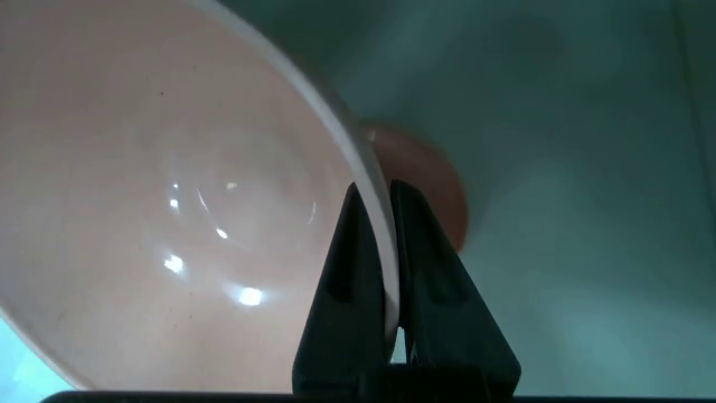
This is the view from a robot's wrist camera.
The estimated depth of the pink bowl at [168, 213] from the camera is 0.179m.
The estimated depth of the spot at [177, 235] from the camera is 0.181m.
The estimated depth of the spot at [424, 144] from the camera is 0.315m.
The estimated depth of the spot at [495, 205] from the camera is 0.277m.
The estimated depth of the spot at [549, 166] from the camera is 0.291m.
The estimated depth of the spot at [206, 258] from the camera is 0.182m.
